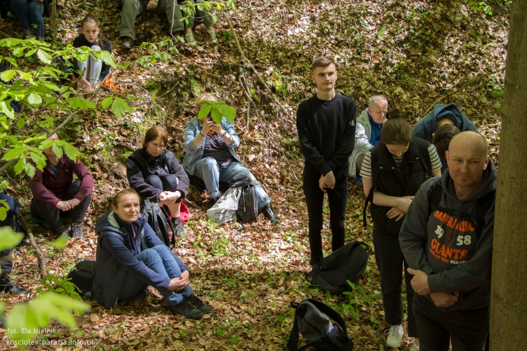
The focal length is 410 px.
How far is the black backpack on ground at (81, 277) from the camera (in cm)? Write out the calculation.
Edge pixels: (82, 259), (82, 296)
True span ≈ 38.2 cm
Apparent span = 296 − 259 = 37 px
Depth = focal length × true span ÷ apparent span = 410 × 38.2 ÷ 37 = 423.3 cm
